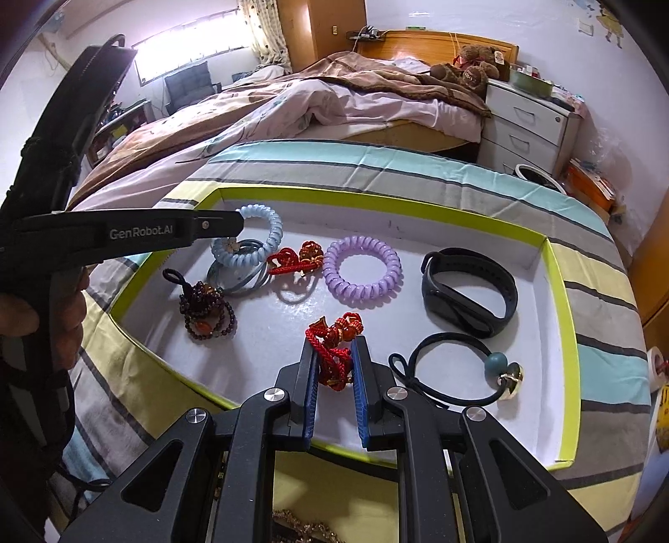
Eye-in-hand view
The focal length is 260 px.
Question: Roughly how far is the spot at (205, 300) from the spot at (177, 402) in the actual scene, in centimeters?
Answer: 7 cm

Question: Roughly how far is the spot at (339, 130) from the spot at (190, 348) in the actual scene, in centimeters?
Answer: 76 cm

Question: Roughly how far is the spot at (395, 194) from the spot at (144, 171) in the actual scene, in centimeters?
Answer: 64 cm

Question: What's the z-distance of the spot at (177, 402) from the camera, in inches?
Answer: 5 in

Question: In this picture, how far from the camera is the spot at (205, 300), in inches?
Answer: 6 in

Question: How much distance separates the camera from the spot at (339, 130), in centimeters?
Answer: 70 cm

